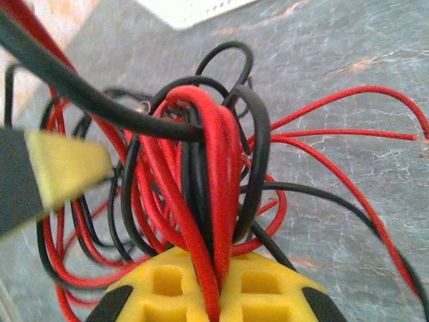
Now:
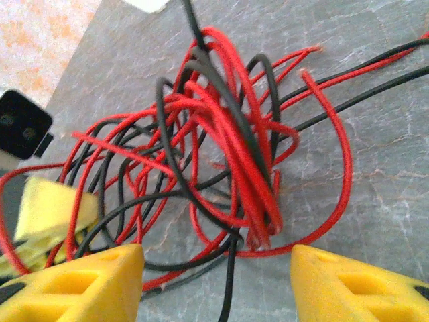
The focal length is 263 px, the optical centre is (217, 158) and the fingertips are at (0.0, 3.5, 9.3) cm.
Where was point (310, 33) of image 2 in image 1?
[350, 117]
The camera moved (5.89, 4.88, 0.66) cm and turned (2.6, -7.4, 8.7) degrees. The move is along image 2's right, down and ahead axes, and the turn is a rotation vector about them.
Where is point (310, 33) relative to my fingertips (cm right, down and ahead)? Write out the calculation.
Match in image 1: (350, 117)
Lens distortion: small
With the camera's turn undone = (350, 117) rotated by (-2.6, 7.4, -8.7) degrees = (387, 103)
Shift in x = 387 - 310 = 77 px
Pixels from centre = 387 - 217 = 170 px
Depth = (focal length * move right - pixels from centre * move ahead) / shift = (263 * 5.89 - 170 * 0.66) / 77 = (1549.07 - 112.2) / 77 = 1436.87 / 77 = 18.7 cm
Right of the camera = (x - centre x) * depth / focal length = (310 - 217) * 18.7 / 263 = 6.6 cm
Down from the camera = (y - centre y) * depth / focal length = (33 - 158) * 18.7 / 263 = -8.9 cm
From the fingertips = (right, down, depth) - fingertips = (6.6, -8.9, 18.7) - (0.0, 3.5, 9.3) = (6.6, -12.4, 9.4) cm
Between the fingers? no
